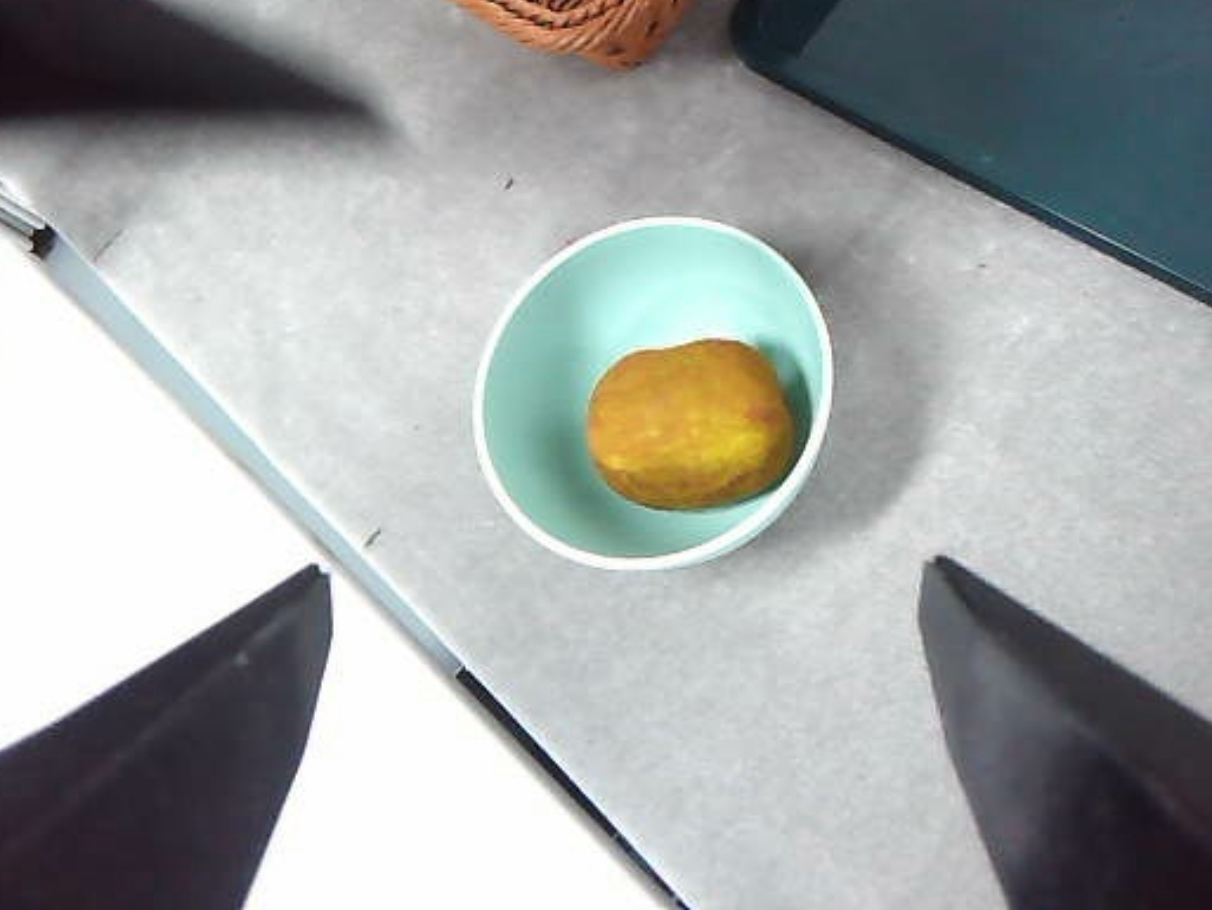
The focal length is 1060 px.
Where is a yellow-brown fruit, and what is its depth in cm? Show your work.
Location: (688, 426)
Edge pixels: (590, 445), (790, 408)
Apparent size = sqrt((790 - 590)**2 + (445 - 408)**2) = 203 px
Physical size ~ 6.7 cm
Distance from the camera = focal length * physical size / apparent size = 1060 * 6.7 / 203 = 35.0 cm
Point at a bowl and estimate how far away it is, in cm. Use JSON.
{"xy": [539, 367], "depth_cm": 37.7}
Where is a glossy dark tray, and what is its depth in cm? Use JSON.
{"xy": [1102, 36], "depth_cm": 39.2}
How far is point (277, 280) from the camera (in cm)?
47.6
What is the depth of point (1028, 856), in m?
0.097
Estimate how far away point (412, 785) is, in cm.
36.9
